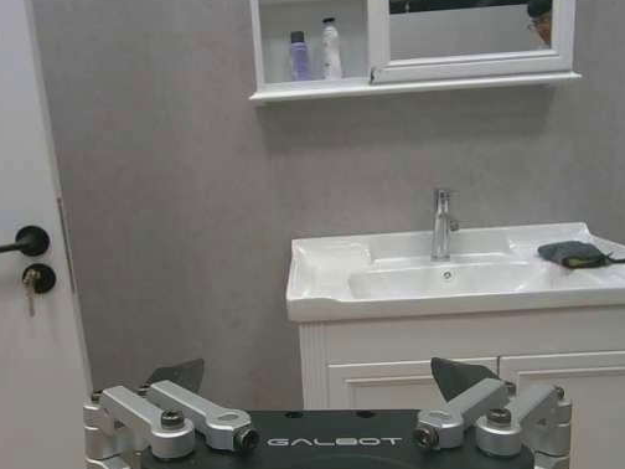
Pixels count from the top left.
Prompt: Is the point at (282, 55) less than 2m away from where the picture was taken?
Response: yes

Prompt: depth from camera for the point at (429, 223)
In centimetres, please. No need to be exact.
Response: 136

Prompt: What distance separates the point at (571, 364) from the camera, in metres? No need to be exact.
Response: 0.94

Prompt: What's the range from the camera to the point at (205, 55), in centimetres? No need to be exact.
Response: 128

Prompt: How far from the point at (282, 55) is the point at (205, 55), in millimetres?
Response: 200

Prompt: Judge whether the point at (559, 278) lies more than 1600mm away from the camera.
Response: no

